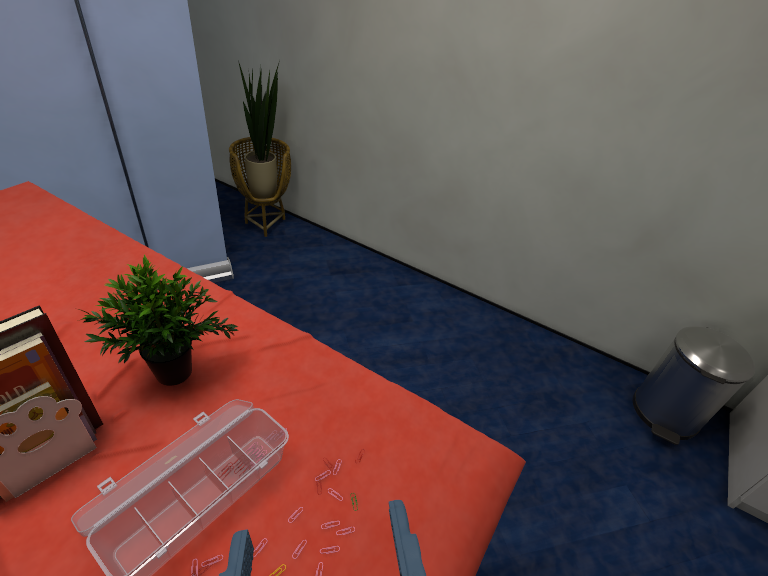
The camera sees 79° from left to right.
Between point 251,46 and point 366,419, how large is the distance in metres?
2.042

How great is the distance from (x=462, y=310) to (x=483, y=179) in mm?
616

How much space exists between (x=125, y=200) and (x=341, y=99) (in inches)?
39.36

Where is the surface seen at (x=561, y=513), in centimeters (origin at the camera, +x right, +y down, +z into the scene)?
(57.0, 72.4, 148.8)

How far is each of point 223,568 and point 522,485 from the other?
1.184m

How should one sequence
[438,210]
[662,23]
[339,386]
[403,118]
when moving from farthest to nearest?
[438,210]
[403,118]
[662,23]
[339,386]

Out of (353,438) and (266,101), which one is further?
(266,101)

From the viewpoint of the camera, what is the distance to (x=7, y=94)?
4.696ft

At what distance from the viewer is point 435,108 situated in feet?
6.142

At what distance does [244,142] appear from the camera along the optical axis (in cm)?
233.5

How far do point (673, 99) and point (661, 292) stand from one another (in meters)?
0.707

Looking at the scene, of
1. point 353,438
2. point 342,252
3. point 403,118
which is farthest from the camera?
point 342,252

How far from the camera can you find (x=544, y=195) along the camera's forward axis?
1.820 m

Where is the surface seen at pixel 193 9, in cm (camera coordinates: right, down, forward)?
(-93.2, -136.3, 227.0)

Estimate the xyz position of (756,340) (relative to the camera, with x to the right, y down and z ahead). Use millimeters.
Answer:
(1351, 190, 1681)

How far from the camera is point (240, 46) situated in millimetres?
2234

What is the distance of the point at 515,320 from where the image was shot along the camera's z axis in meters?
2.167

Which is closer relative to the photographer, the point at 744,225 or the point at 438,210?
the point at 744,225

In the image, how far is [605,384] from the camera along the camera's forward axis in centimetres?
192.1

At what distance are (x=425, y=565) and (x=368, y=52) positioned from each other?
184.8 cm

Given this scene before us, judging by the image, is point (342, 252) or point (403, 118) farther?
point (342, 252)

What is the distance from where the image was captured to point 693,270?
1.672 m

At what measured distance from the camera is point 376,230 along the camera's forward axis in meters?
2.385
